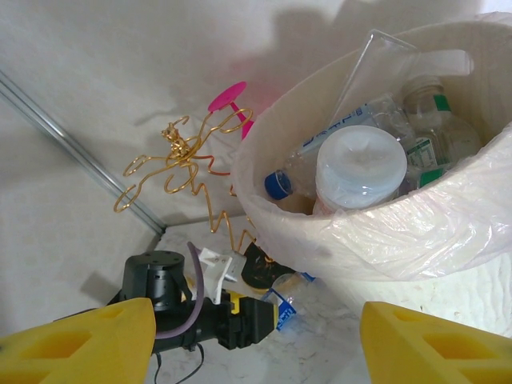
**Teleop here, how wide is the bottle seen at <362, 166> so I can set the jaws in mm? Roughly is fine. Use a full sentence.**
Measured across, the bottle seen at <362, 166> comes to 53 millimetres.

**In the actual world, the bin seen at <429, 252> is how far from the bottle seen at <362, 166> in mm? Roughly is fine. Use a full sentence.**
Taking depth into account, the bin seen at <429, 252> and the bottle seen at <362, 166> are 82 millimetres apart.

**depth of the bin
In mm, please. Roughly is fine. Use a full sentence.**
From the lens, the bin is about 217 millimetres away.

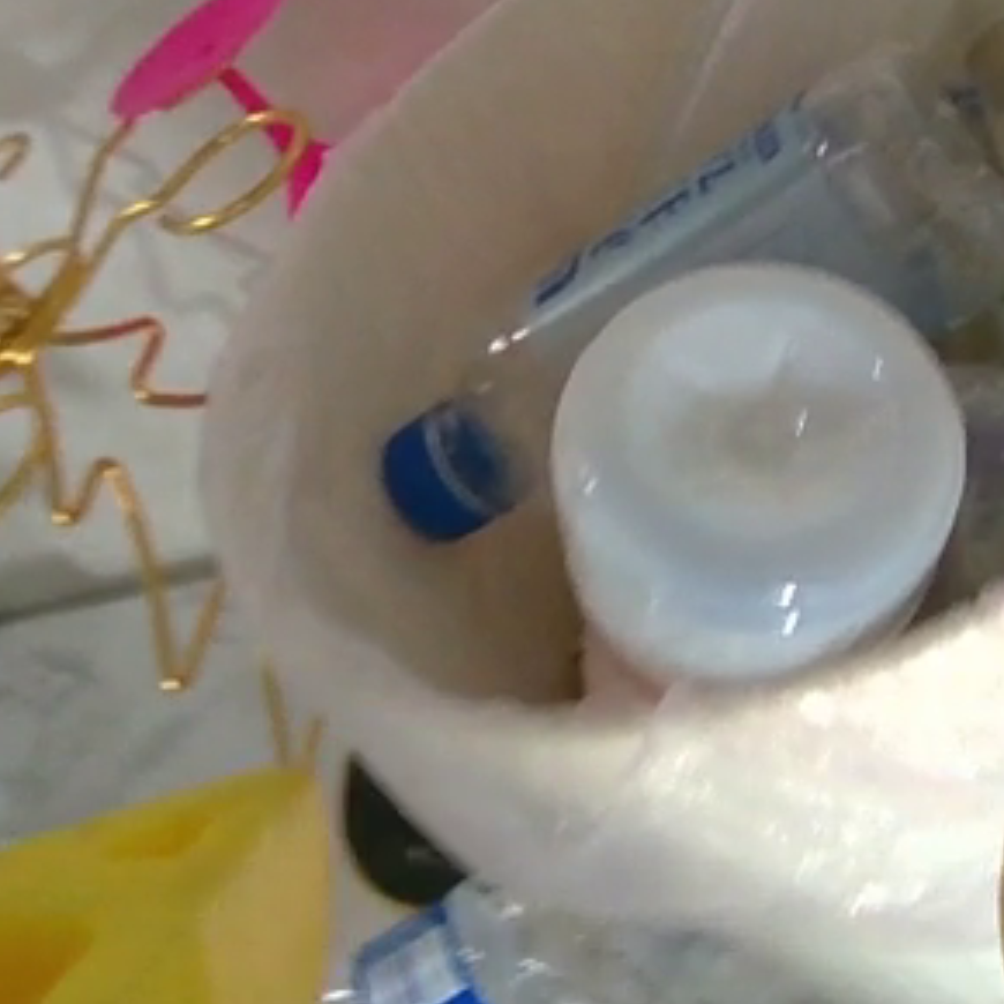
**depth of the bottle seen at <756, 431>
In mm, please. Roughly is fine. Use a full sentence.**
From the lens, the bottle seen at <756, 431> is about 181 millimetres away.

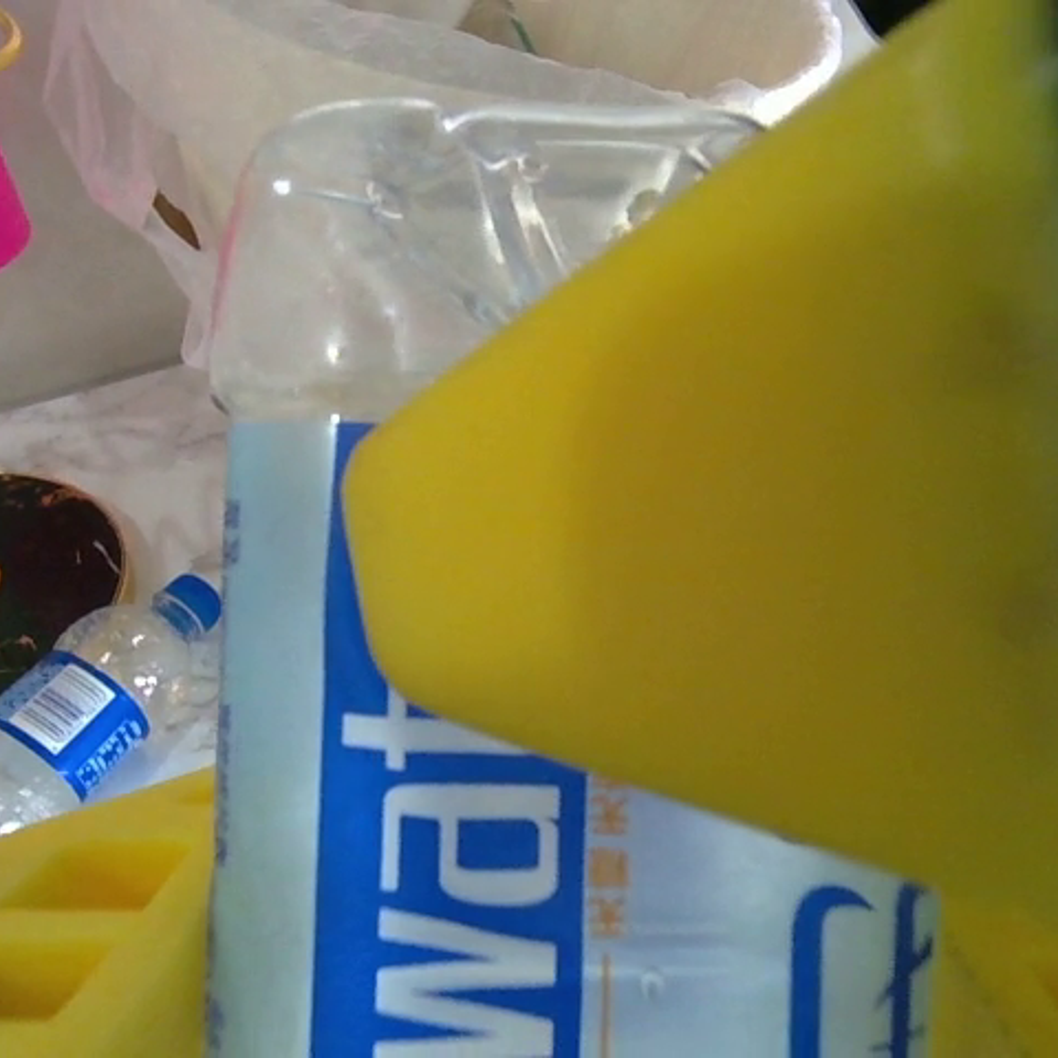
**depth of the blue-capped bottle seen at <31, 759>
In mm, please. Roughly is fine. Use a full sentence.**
From the lens, the blue-capped bottle seen at <31, 759> is about 347 millimetres away.

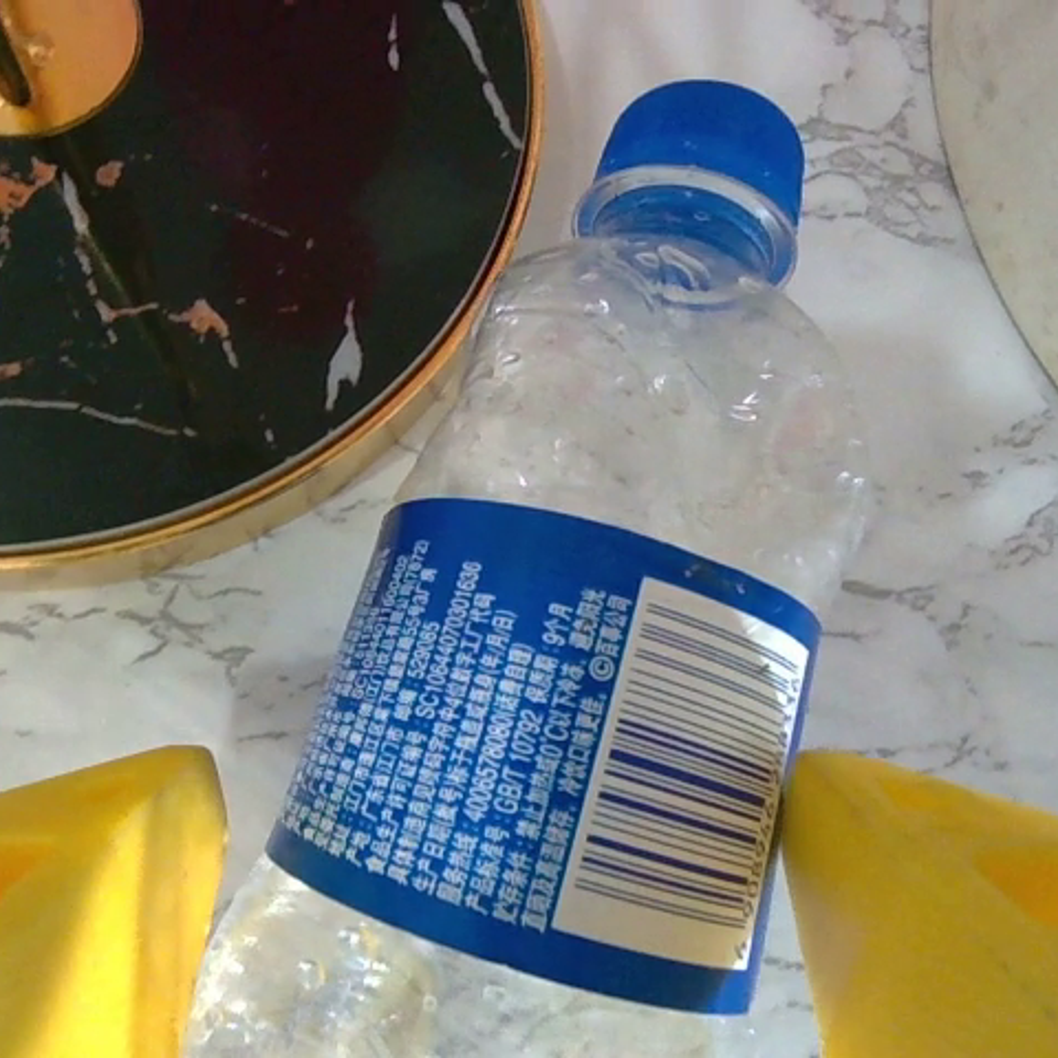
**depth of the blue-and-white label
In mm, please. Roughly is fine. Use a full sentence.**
From the lens, the blue-and-white label is about 78 millimetres away.

